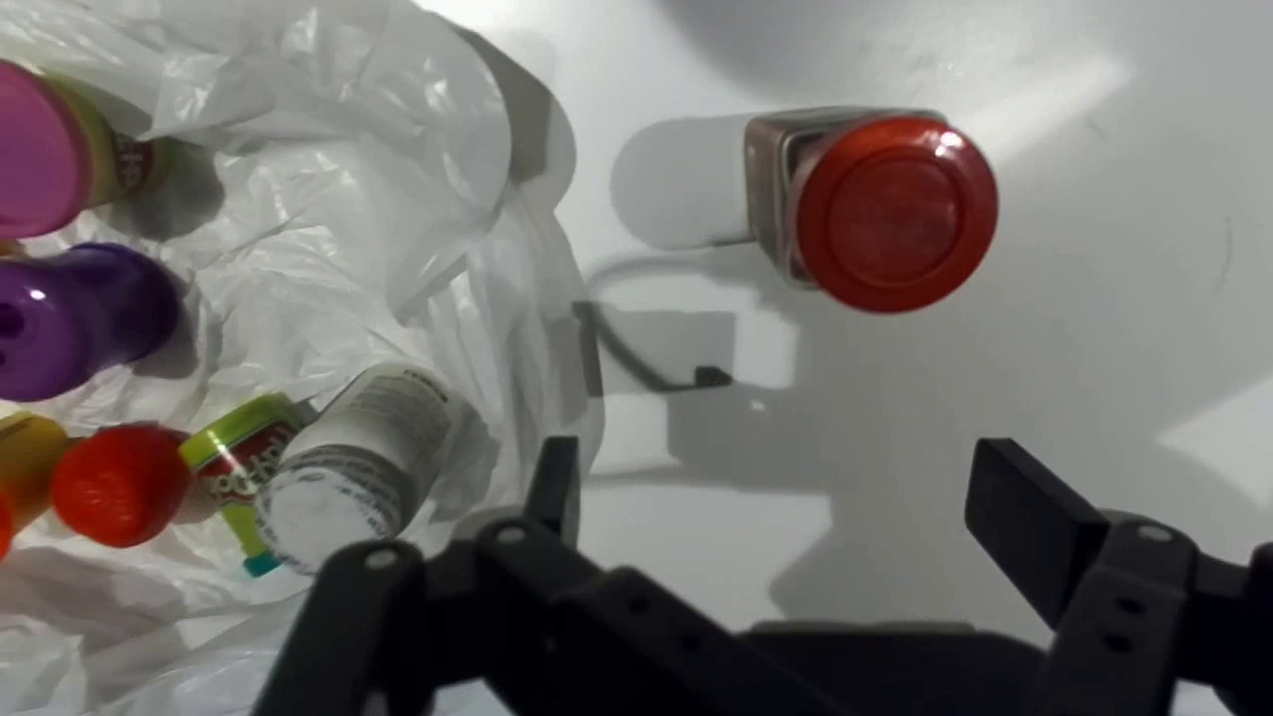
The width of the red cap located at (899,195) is 43 mm.
